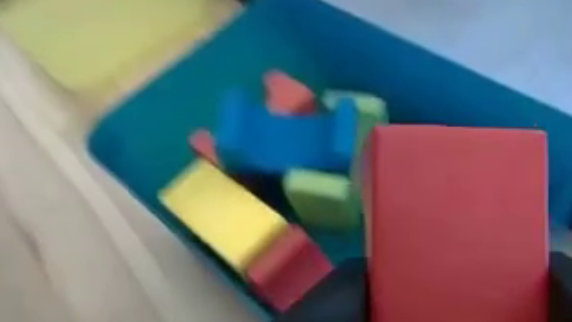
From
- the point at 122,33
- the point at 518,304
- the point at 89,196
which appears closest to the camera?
the point at 518,304

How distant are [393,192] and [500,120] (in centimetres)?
15.8

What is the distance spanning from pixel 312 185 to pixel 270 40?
0.290 feet

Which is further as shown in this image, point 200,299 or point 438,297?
point 200,299

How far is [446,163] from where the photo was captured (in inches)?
3.74

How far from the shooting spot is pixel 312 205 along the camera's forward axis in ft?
0.884

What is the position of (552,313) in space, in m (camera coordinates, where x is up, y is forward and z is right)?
(-0.024, 0.086, 0.042)

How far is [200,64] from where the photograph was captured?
29.7 centimetres

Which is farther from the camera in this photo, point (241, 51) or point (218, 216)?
point (241, 51)

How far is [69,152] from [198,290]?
0.141 m

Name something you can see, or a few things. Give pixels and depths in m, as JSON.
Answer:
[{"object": "red block", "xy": [457, 301], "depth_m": 0.090}]

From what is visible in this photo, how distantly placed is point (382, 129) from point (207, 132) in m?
0.215

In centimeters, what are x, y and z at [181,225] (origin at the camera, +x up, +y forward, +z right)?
(-3.1, 28.8, -4.8)

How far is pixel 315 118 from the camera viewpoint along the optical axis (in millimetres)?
280

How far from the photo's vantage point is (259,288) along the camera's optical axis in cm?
24.7

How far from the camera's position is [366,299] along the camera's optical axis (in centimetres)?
9.0

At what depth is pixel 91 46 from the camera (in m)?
0.391

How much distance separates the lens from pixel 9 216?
1.169ft
